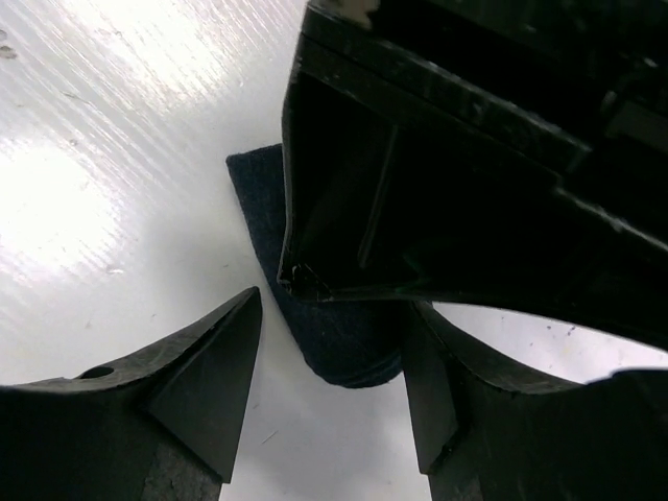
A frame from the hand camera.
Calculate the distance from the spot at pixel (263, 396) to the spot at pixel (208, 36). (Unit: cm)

13.4 cm

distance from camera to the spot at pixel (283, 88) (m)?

0.152 m

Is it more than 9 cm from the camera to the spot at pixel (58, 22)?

yep

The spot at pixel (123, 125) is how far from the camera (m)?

0.136 m

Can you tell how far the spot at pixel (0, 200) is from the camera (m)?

0.127 m

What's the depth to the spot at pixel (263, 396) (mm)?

162 mm

